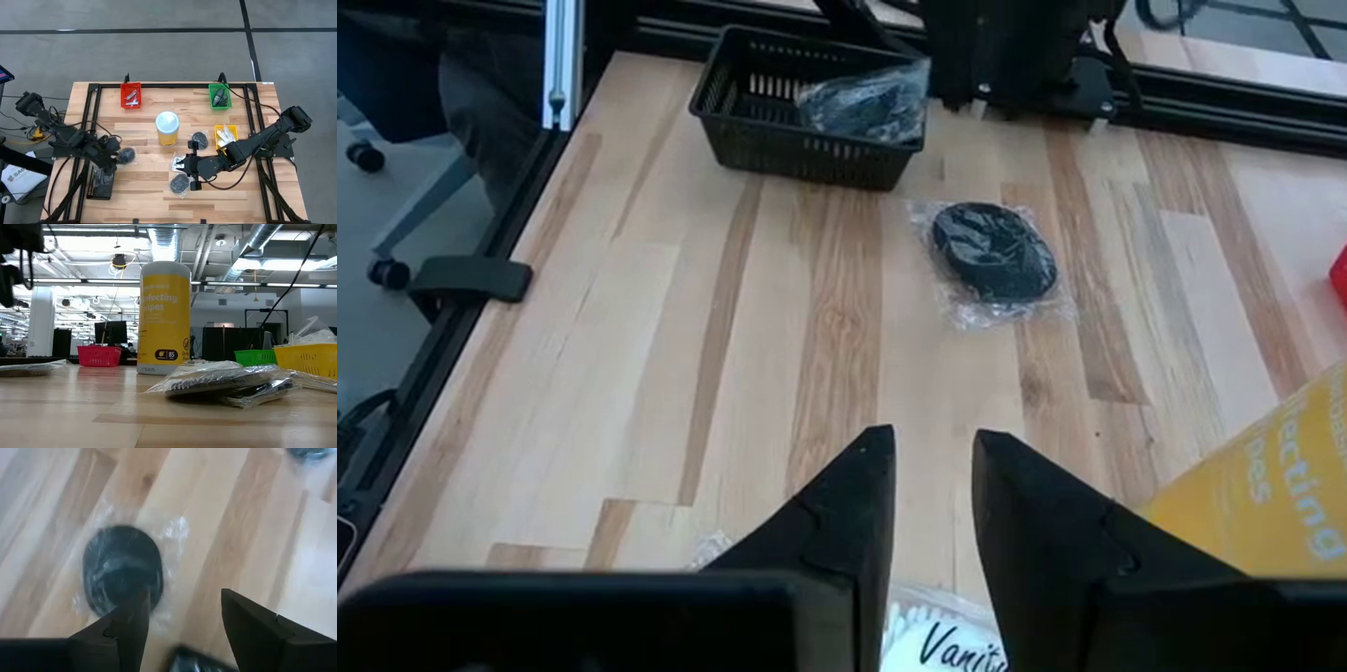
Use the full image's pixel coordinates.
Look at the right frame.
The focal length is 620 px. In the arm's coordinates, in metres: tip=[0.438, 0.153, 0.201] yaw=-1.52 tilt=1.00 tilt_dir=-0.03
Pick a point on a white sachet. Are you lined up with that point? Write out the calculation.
White sachet: at (957, 650)
Going straight down, the gripper lands at: (841, 657)
Gap right in the image ~ 0.048 m
Gap up in the image ~ 0.000 m
Image right, in the arm's axes = (cos(yaw), sin(yaw)) = (cos(-1.52), sin(-1.52)) = (0.051, -0.999)
Image up, in the arm's axes = (-sin(yaw), cos(yaw)) = (0.999, 0.051)
Move = gap right * image right + gap up * image up = 0.048 * (0.051, -0.999) + 0.000 * (0.999, 0.051) = (0.002, -0.048) m
Target = tip + move = (0.438, 0.153) + (0.002, -0.048) = (0.440, 0.105) m
Distance to move = sqrt(0.002**2 + (-0.048)**2) = 0.048 m
Lined up (within 0.02 m)? 0.048 >= 0.02, so no
